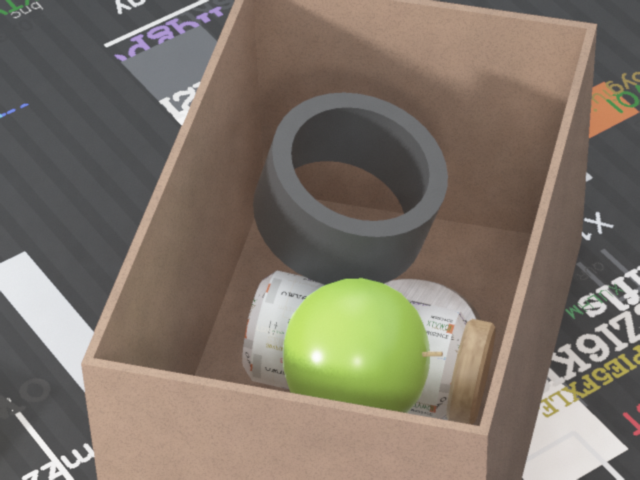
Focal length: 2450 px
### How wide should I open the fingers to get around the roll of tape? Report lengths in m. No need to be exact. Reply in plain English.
Looks like 0.1 metres.

